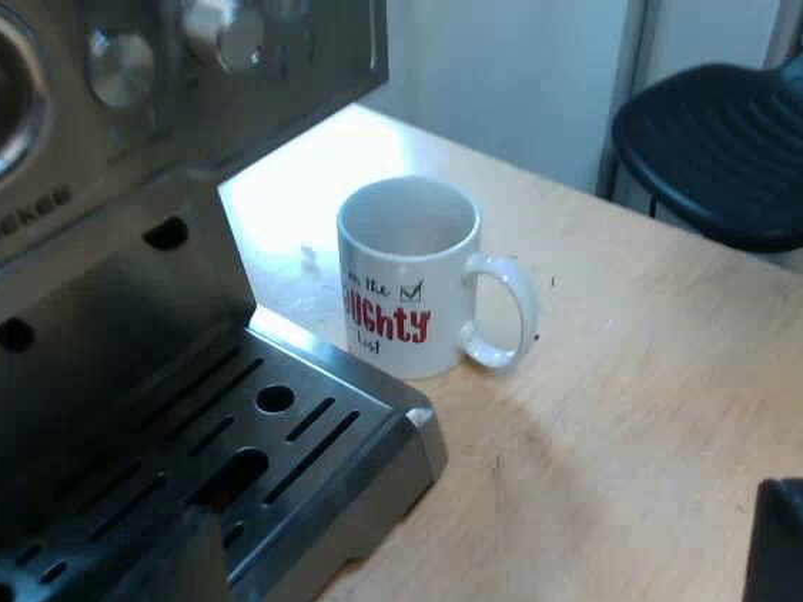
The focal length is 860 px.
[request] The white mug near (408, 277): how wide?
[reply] I'd estimate 10.0 centimeters.
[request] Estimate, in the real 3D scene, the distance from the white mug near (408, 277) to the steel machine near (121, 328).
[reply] About 14.4 centimeters.
